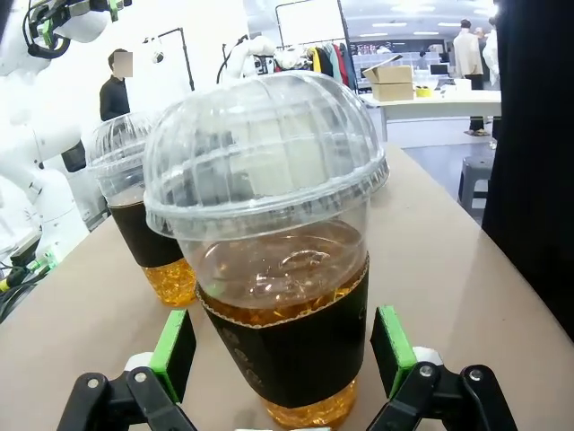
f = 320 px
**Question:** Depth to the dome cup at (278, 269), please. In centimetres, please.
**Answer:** 10.2

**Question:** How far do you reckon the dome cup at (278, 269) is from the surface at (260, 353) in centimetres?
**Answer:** 3.8

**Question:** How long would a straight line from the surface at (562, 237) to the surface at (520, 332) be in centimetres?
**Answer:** 8.2

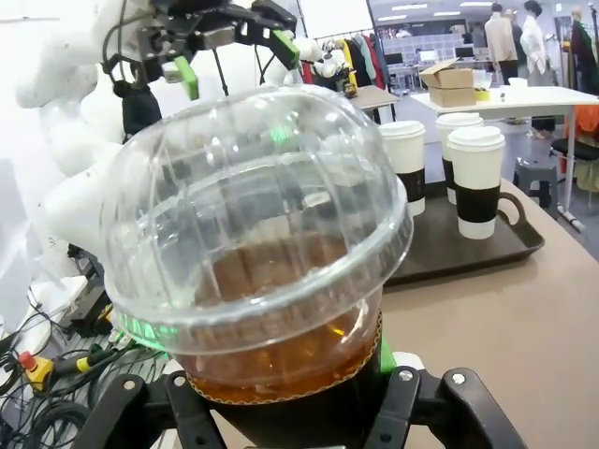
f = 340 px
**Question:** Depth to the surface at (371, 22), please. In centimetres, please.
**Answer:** 383.9

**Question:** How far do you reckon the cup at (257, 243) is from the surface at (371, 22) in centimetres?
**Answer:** 479.7

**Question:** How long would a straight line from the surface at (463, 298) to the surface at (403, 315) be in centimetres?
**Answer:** 8.5

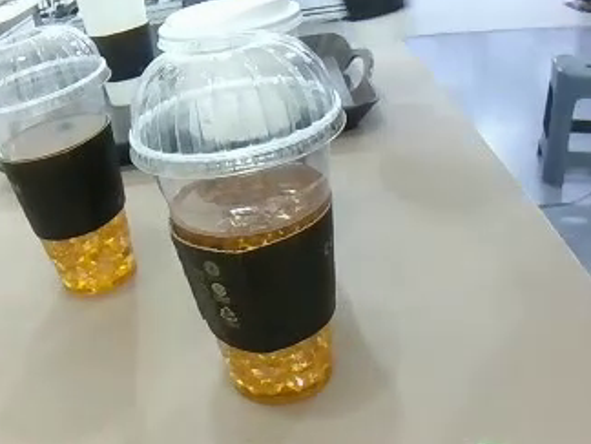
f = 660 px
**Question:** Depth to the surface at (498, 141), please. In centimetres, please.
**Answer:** 265.3

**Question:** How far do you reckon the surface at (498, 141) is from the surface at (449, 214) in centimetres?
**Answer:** 232.7

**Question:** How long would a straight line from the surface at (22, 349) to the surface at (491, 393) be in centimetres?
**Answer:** 28.7

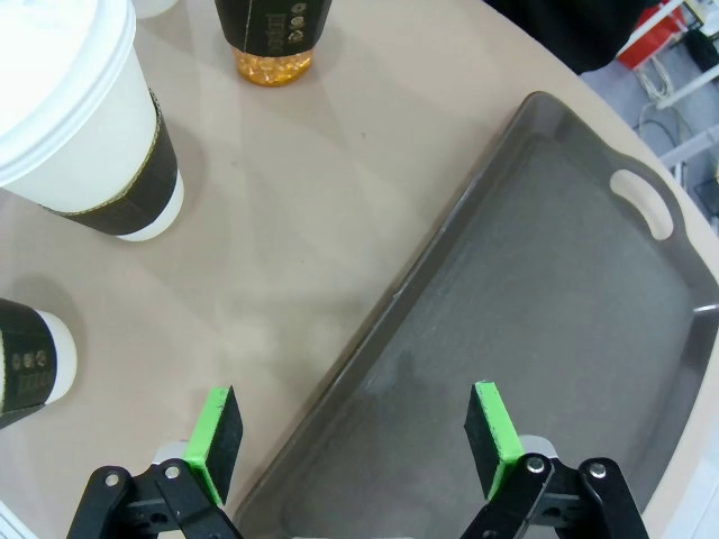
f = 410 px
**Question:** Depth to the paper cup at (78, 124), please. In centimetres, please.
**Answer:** 9.3

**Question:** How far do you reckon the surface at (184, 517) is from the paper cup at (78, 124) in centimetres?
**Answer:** 11.0

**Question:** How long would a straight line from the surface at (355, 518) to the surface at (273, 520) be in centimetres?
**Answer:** 5.3

